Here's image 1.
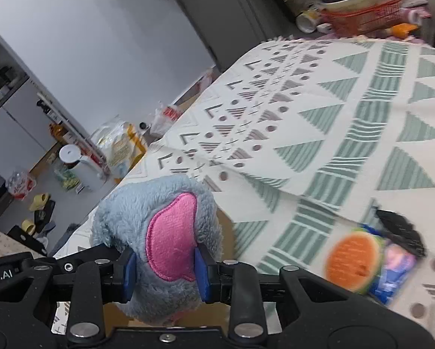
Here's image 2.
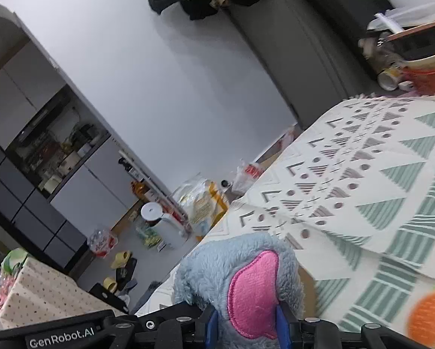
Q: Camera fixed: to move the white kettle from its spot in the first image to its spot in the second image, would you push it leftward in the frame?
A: No.
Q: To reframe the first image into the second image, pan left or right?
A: Left.
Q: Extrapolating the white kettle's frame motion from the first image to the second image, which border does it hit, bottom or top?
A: Bottom.
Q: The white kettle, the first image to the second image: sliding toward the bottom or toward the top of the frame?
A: Toward the bottom.
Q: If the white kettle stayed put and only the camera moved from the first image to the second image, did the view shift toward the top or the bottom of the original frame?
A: The top.
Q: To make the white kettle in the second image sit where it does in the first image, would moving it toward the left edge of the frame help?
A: Yes.
